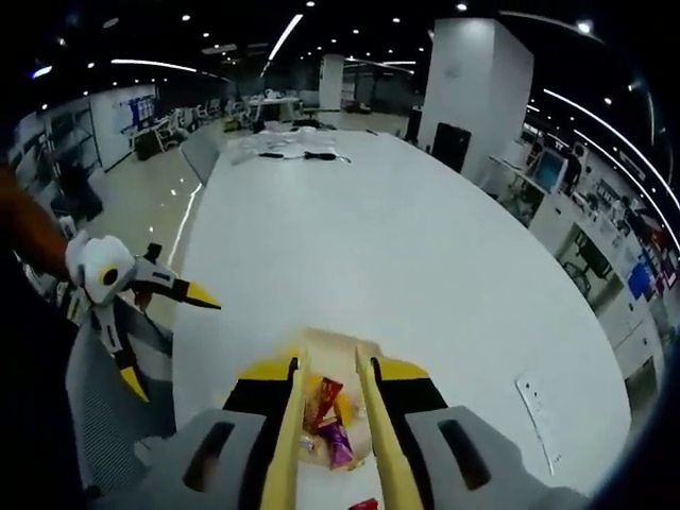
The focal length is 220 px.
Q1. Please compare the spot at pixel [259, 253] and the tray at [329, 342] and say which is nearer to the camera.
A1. the tray at [329, 342]

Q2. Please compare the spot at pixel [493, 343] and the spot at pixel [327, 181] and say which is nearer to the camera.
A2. the spot at pixel [493, 343]

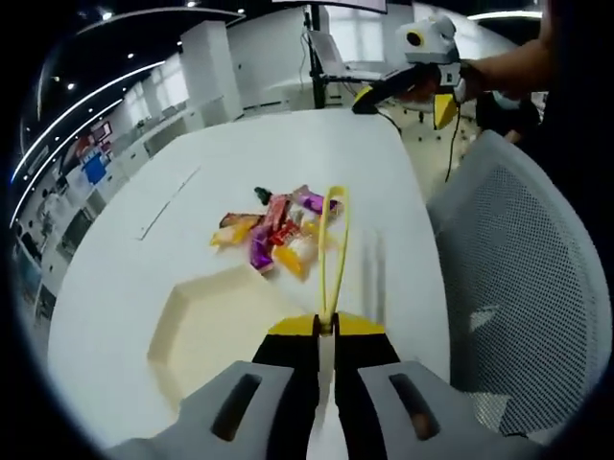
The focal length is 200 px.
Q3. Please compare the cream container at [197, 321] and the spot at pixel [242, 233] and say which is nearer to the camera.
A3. the cream container at [197, 321]

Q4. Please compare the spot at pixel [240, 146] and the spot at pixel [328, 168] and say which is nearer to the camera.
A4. the spot at pixel [328, 168]

